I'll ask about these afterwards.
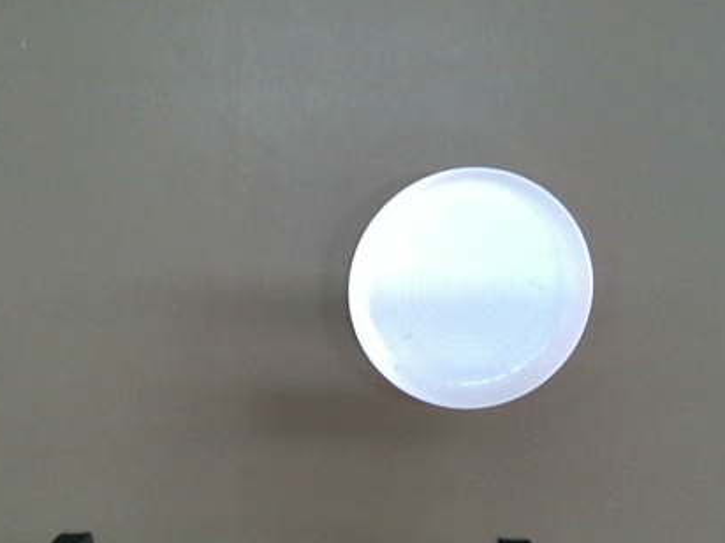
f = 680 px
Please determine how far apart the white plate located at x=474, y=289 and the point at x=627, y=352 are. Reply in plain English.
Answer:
Straight-line distance, the white plate located at x=474, y=289 to the point at x=627, y=352: 5.3 in.
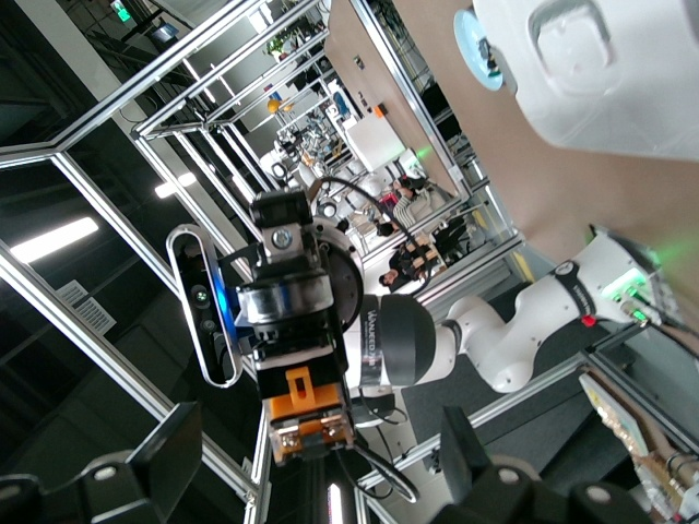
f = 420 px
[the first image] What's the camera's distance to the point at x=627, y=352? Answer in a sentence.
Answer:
The distance between the lens and the point at x=627, y=352 is 21.3 in.
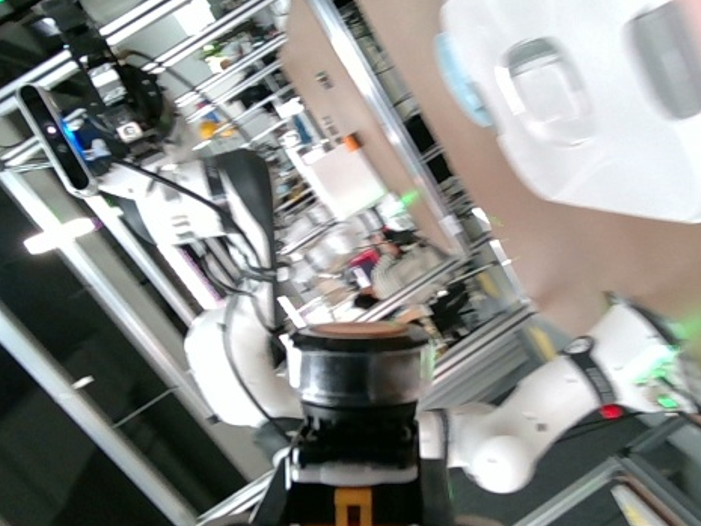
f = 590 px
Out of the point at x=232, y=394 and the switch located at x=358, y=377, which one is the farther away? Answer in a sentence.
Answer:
Depth comparison of the point at x=232, y=394 and the switch located at x=358, y=377: the farther is the point at x=232, y=394.
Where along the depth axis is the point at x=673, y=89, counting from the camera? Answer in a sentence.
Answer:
The point at x=673, y=89 sits 13.2 in from the camera.
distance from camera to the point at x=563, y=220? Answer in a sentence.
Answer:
Measured from the camera, the point at x=563, y=220 is 40.9 in away.
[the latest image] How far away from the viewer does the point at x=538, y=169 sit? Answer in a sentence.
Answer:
From the lens, the point at x=538, y=169 is about 23.6 in away.
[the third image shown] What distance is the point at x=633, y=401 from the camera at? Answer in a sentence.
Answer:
The image puts the point at x=633, y=401 at a depth of 38.0 in.
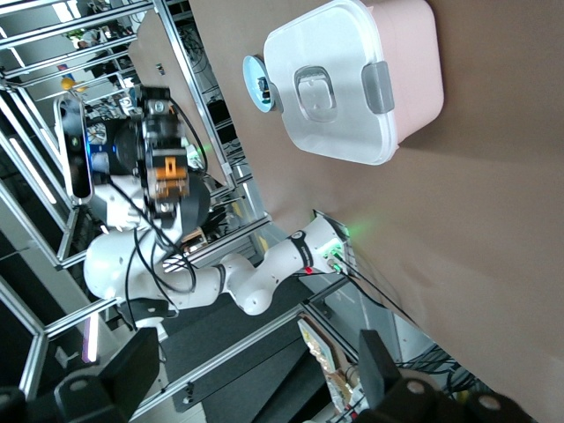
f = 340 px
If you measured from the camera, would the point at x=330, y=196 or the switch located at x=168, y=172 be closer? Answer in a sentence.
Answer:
Measured from the camera, the closer of the point at x=330, y=196 and the switch located at x=168, y=172 is the switch located at x=168, y=172.
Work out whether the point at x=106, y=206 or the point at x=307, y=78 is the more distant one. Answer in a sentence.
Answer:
Ranking the point at x=106, y=206 and the point at x=307, y=78 by depth, the farther comes out as the point at x=307, y=78.
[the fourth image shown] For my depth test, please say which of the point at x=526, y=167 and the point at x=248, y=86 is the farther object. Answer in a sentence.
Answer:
For the point at x=526, y=167 versus the point at x=248, y=86, the deeper object is the point at x=248, y=86.
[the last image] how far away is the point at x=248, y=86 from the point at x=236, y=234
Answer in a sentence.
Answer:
The estimated distance from the point at x=248, y=86 to the point at x=236, y=234 is 34.4 in.
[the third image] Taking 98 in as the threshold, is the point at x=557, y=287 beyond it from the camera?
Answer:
nope
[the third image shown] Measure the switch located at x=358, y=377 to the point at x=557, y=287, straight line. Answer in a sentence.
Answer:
The real-world distance between the switch located at x=358, y=377 and the point at x=557, y=287 is approximately 50.2 in.
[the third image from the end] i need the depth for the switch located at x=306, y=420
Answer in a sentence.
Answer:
From where the picture was taken, the switch located at x=306, y=420 is about 7.2 in away.
